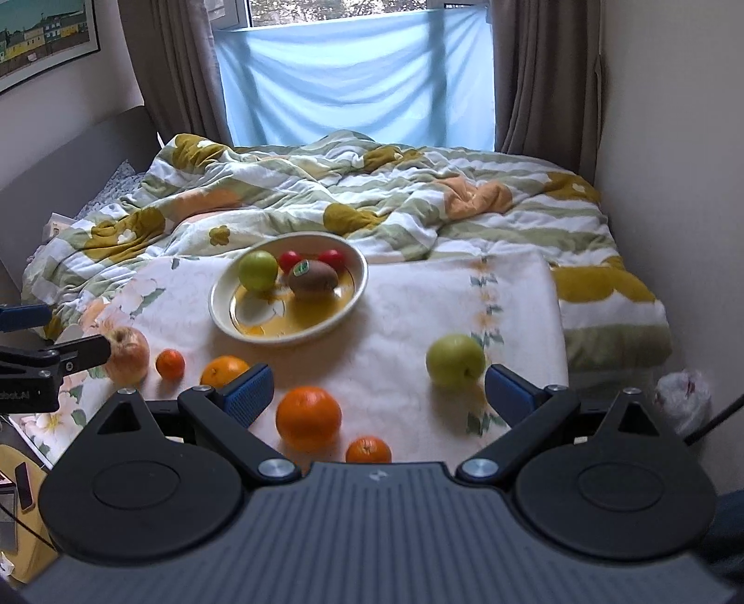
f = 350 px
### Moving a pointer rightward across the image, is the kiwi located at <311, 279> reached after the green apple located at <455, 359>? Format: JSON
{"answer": "no"}

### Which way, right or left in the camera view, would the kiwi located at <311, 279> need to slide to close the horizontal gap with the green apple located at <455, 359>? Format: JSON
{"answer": "right"}

